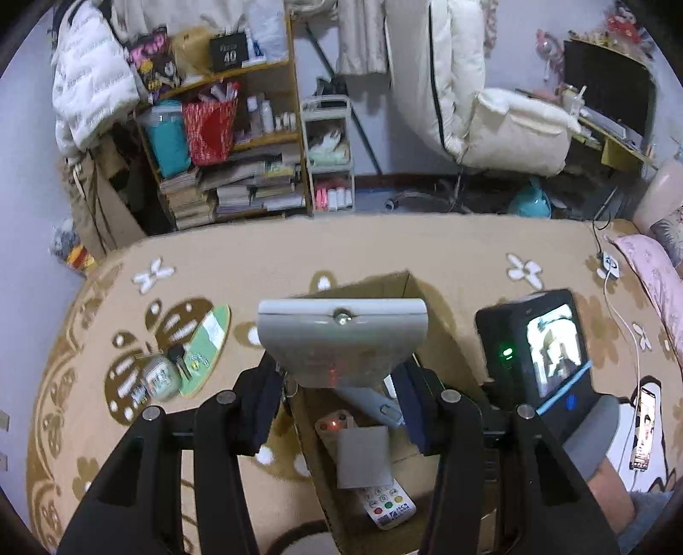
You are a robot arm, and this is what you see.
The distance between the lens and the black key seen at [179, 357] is 31.6 centimeters.
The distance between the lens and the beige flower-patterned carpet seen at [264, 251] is 46.5 centimeters.
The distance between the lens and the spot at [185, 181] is 96.0 centimeters.
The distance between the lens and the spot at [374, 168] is 136.6 centimeters.
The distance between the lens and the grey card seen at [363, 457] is 20.1 centimeters.
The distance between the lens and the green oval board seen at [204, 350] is 32.2 centimeters.
